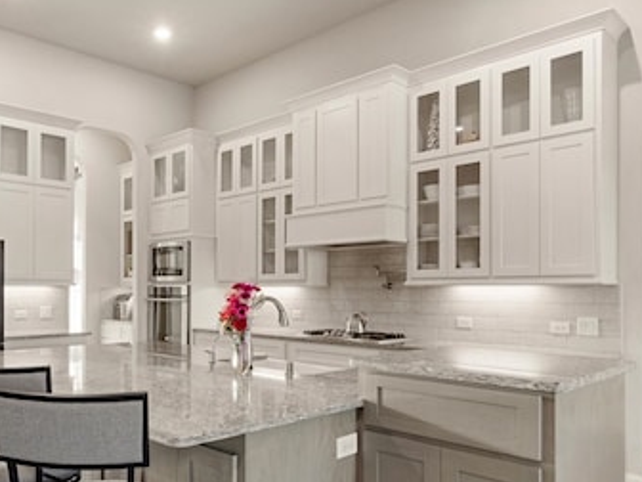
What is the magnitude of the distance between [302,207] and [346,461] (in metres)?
3.14

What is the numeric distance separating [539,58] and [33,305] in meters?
4.77

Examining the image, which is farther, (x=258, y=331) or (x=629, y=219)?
(x=258, y=331)

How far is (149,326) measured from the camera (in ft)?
20.6

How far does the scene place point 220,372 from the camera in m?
2.61

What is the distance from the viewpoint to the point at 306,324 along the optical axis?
5592 millimetres

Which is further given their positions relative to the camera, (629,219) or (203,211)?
(203,211)

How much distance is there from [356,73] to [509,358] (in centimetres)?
354

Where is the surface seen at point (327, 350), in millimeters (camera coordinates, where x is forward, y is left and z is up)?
(4649, -37, -852)

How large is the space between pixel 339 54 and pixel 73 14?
2.33 m

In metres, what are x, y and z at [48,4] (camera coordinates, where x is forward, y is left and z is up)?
(4.94, 2.26, 1.95)

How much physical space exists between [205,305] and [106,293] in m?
1.67

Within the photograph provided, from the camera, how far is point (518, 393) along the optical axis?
1.88 meters

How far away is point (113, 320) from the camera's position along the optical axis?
272 inches

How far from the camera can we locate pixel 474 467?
76.2 inches

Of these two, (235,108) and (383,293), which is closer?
(383,293)

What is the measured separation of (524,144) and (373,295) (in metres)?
1.72

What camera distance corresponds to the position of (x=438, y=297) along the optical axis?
4738mm

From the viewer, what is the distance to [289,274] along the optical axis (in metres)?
5.43

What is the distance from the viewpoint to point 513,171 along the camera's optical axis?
4.09 meters

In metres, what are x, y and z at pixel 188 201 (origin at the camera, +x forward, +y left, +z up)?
(6.04, 1.36, 0.39)

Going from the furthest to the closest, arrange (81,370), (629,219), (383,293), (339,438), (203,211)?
(203,211), (383,293), (629,219), (81,370), (339,438)

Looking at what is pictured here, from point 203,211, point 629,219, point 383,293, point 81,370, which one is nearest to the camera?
point 81,370
